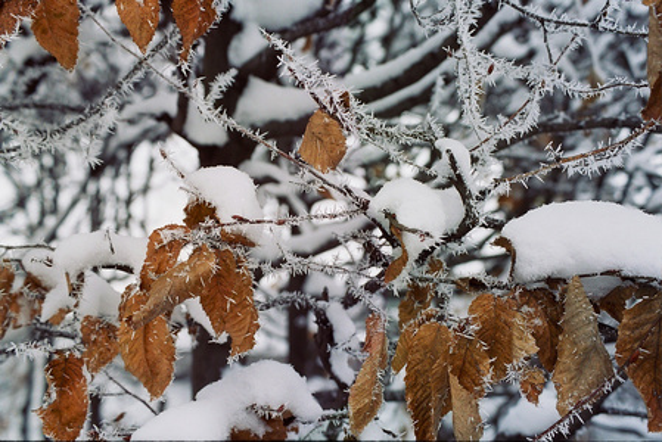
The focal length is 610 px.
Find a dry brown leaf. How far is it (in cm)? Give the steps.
Location: (580, 351)
Edge pixels: (568, 411), (578, 277)
Apparent span = √((578 − 568)² + (411 − 277)²) = 134 px
Real span ≈ 7.1 cm
Depth = focal length × real span ÷ apparent span = 610 × 7.1 ÷ 134 = 32.3 cm
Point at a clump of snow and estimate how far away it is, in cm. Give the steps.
Location: (419, 211)
Edge pixels: (373, 199), (460, 221)
Apparent span = √((460 − 373)² + (221 − 199)²) = 90 px
Real span ≈ 5.3 cm
Depth = focal length × real span ÷ apparent span = 610 × 5.3 ÷ 90 = 35.9 cm
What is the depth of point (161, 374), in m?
0.349
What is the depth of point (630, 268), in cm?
34.0
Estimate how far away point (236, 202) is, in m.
0.368
